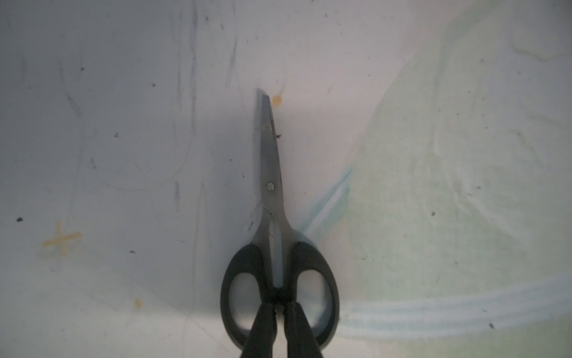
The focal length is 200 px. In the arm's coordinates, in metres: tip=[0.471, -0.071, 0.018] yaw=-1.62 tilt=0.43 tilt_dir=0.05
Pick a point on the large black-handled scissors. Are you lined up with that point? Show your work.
Large black-handled scissors: pixel (302, 259)
Going straight down, the gripper lands at: (280, 297)
Gap right in the picture ≈ 0.010 m
Gap up in the picture ≈ 0.019 m
Picture right, in the arm's axes = (cos(yaw), sin(yaw)) = (cos(-1.62), sin(-1.62)) = (-0.049, -0.999)
Picture up, in the arm's axes = (-sin(yaw), cos(yaw)) = (0.999, -0.049)
Move = gap right × picture right + gap up × picture up = 0.010 × (-0.049, -0.999) + 0.019 × (0.999, -0.049) = (0.018, -0.011) m
Target = tip + move = (0.471, -0.071) + (0.018, -0.011) = (0.489, -0.082) m
Distance to move = √(0.018² + (-0.011)²) = 0.021 m
Lined up (within 0.02 m)? 0.021 ≥ 0.02, so no
